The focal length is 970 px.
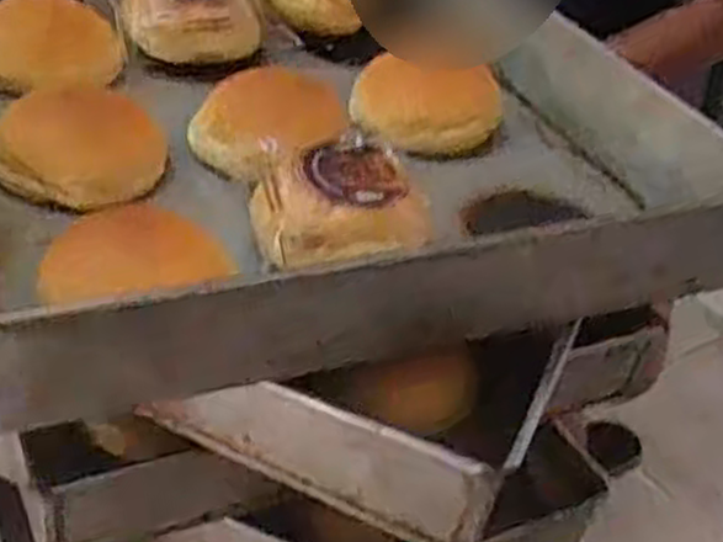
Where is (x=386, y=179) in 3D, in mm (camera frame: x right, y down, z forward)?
(12, -47, 495)

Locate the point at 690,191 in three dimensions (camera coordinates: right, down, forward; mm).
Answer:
(181, -44, 558)

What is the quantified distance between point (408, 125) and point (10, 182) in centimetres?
24.5

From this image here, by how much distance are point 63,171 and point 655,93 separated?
1.100 ft

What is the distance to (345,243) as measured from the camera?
1.546 ft

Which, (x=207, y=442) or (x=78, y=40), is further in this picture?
(x=78, y=40)

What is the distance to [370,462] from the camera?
0.449 m

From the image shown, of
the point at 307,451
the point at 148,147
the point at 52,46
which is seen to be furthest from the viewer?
the point at 52,46

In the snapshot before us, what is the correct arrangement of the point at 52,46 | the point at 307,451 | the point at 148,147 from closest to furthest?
the point at 307,451 < the point at 148,147 < the point at 52,46

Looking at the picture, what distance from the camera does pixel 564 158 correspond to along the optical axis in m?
0.630

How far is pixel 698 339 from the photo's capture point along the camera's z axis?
5.139 ft

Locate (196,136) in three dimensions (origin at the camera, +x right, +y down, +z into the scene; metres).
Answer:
(-0.098, -0.080, 0.567)

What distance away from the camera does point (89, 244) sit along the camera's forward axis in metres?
0.423

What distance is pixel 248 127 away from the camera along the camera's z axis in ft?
1.824

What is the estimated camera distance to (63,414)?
384mm

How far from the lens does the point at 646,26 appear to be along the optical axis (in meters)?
1.068

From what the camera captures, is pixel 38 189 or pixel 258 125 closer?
pixel 38 189

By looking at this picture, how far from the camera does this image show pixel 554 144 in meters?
0.641

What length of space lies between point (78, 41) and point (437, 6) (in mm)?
299

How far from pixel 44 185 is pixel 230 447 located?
16.8cm

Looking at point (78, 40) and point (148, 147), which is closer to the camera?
point (148, 147)

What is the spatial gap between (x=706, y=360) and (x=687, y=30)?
67.9cm

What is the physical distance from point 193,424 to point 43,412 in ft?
0.377
